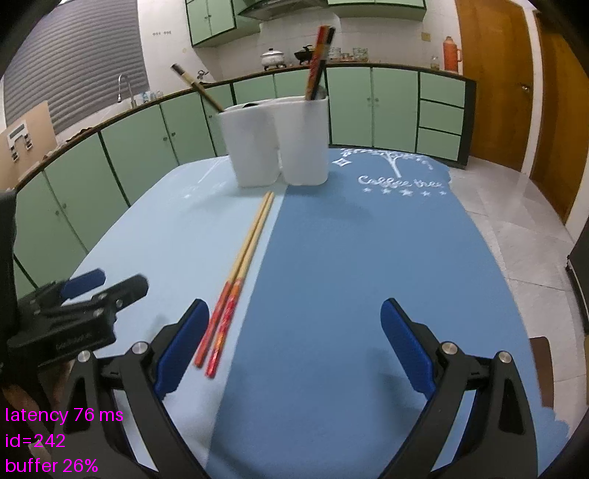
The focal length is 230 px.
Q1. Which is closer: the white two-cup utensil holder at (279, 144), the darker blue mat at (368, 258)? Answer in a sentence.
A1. The nearer to the camera, of the white two-cup utensil holder at (279, 144) and the darker blue mat at (368, 258), is the darker blue mat.

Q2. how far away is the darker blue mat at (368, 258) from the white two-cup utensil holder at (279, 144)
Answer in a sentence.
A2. Measured in 3D, the distance from the white two-cup utensil holder at (279, 144) to the darker blue mat at (368, 258) is 19.4 cm.

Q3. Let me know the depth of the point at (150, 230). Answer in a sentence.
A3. In this image, the depth of the point at (150, 230) is roughly 28.4 cm.

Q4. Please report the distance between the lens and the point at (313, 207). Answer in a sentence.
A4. The point at (313, 207) is at a depth of 27.3 cm.

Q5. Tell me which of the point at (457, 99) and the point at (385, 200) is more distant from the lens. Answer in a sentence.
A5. Comparing the point at (385, 200) and the point at (457, 99), the more distant object is the point at (457, 99).

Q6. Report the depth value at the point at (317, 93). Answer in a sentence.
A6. The camera is separated from the point at (317, 93) by 22.6 cm.

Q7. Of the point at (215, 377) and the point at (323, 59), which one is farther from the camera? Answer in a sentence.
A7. Of the pair the point at (323, 59) and the point at (215, 377), the one farther out is the point at (323, 59).

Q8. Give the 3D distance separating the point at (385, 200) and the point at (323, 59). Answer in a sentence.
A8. The distance of the point at (385, 200) from the point at (323, 59) is about 18.6 cm.

